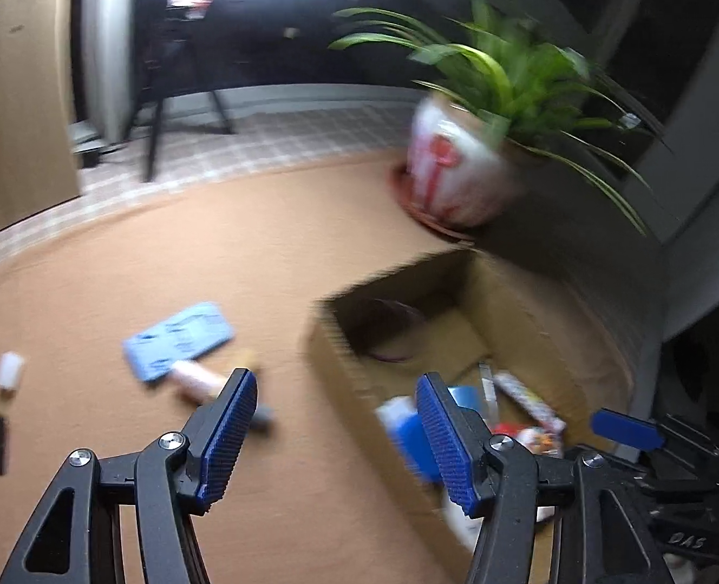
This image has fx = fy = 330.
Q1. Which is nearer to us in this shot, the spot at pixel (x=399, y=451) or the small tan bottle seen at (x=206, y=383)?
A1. The nearer one is the spot at pixel (x=399, y=451).

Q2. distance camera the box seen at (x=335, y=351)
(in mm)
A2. The box seen at (x=335, y=351) sits about 196 millimeters away.

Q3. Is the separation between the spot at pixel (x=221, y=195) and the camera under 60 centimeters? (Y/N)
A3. Y

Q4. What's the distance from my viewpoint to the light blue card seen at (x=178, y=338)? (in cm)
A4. Its depth is about 22.6 centimeters.

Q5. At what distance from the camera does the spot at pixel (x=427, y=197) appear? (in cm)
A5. The depth is 37.9 centimeters.

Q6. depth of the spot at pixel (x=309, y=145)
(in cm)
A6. It's 43.5 centimeters away.

